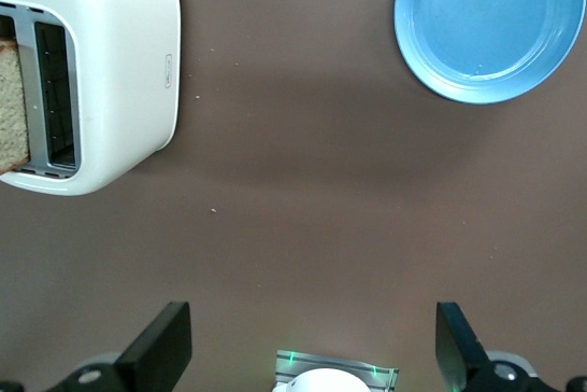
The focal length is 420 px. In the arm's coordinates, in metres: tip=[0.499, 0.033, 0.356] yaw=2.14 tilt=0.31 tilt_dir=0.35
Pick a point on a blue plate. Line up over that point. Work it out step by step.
Blue plate: at (490, 3)
Spot straight below the gripper: (352, 87)
Offset right in the image ≈ 0.152 m
Offset up in the image ≈ 0.094 m
Image right, in the arm's axes = (cos(yaw), sin(yaw)) = (cos(2.14), sin(2.14)) = (-0.539, 0.842)
Image up, in the arm's axes = (-sin(yaw), cos(yaw)) = (-0.842, -0.539)
Move = offset right * image right + offset up * image up = 0.152 * (-0.539, 0.842) + 0.094 * (-0.842, -0.539) = (-0.161, 0.077) m
Goal = tip + move = (0.499, 0.033) + (-0.161, 0.077) = (0.338, 0.110) m
Length of the move = sqrt((-0.161)^2 + 0.077^2) = 0.178 m
Lined up before moving (within 0.02 m)? 0.178 >= 0.02, so no
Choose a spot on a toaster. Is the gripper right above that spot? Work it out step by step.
Toaster: at (112, 52)
Spot straight below the gripper: (352, 87)
Offset right in the image ≈ -0.199 m
Offset up in the image ≈ 0.068 m
Image right, in the arm's axes = (cos(yaw), sin(yaw)) = (cos(2.14), sin(2.14)) = (-0.539, 0.842)
Image up, in the arm's axes = (-sin(yaw), cos(yaw)) = (-0.842, -0.539)
Move = offset right * image right + offset up * image up = -0.199 * (-0.539, 0.842) + 0.068 * (-0.842, -0.539) = (0.050, -0.204) m
Goal = tip + move = (0.499, 0.033) + (0.050, -0.204) = (0.549, -0.171) m
Length of the move = sqrt(0.050^2 + (-0.204)^2) = 0.210 m
Lined up (within 0.02 m)? 0.210 >= 0.02, so no
